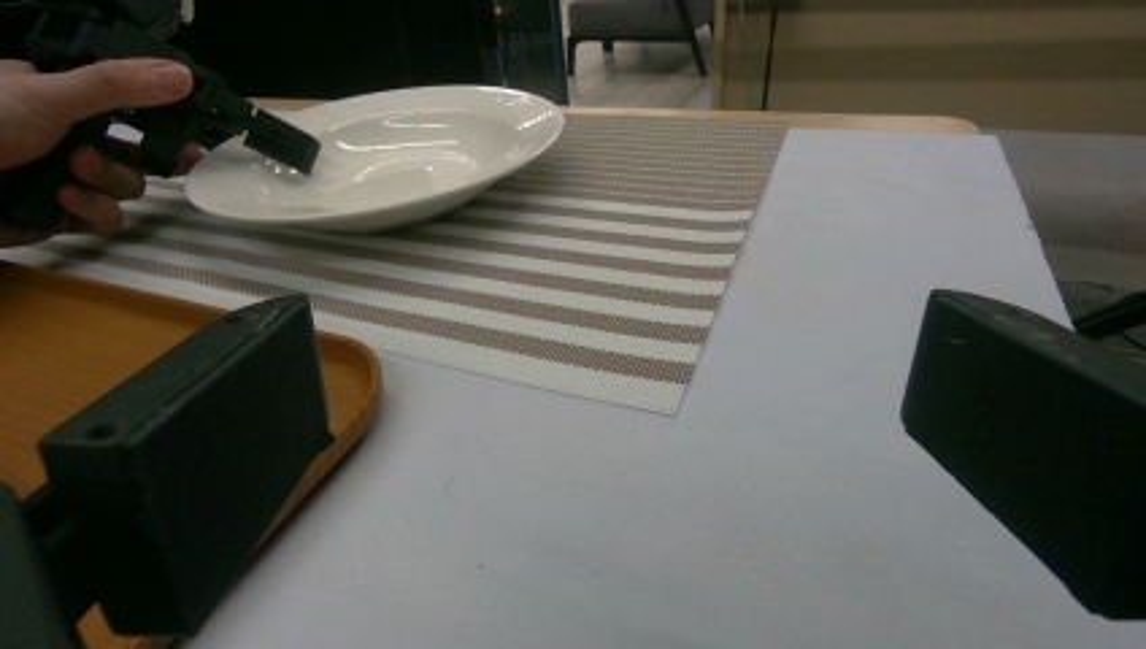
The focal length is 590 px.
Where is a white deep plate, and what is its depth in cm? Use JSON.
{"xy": [420, 141], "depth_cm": 40.7}
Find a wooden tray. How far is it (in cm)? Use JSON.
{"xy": [85, 331], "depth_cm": 26.2}
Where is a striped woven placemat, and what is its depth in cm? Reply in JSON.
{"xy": [550, 290], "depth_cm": 26.1}
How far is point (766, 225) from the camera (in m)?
0.290
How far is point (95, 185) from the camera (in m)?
0.319
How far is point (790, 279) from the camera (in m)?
0.249
